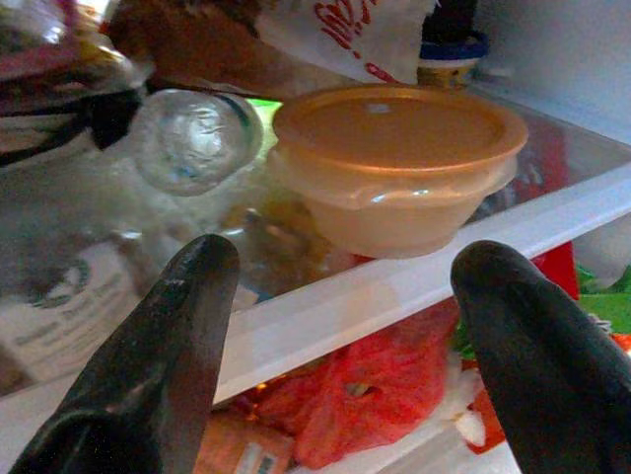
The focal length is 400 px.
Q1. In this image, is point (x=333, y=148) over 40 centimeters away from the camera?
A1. No.

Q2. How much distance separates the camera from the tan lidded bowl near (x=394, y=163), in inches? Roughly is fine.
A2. 6 inches.

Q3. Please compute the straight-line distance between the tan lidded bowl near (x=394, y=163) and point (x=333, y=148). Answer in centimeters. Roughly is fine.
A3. 3 centimeters.

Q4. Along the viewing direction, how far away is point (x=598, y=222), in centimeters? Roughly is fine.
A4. 24 centimeters.

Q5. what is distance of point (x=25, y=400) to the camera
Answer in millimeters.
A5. 125 millimeters.

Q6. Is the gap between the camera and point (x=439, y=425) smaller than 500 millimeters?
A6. Yes.

